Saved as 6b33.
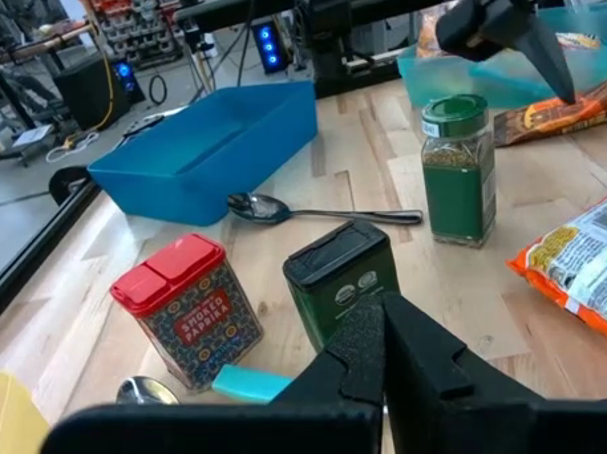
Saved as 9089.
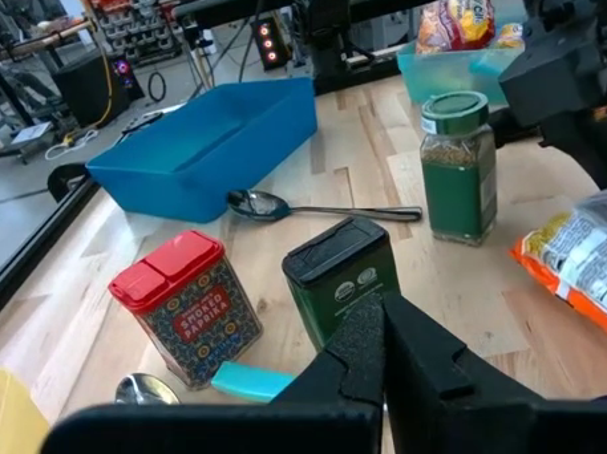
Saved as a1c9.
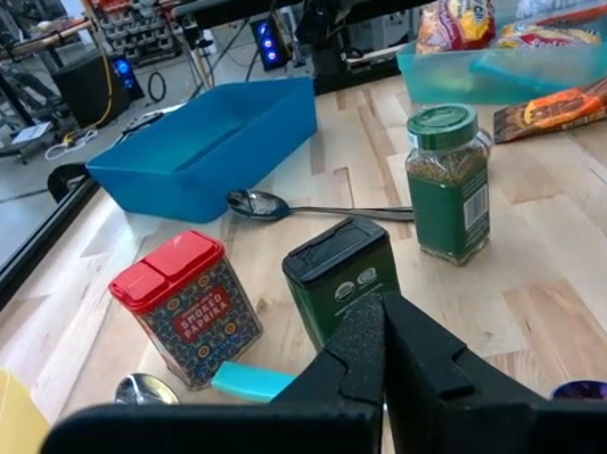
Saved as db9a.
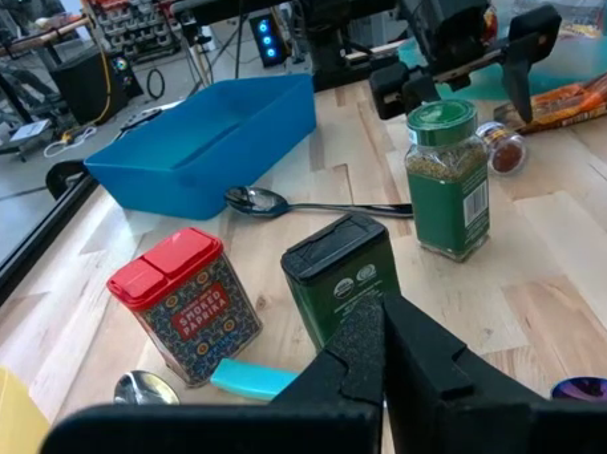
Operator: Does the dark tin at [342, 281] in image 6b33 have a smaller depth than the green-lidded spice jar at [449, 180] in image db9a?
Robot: Yes
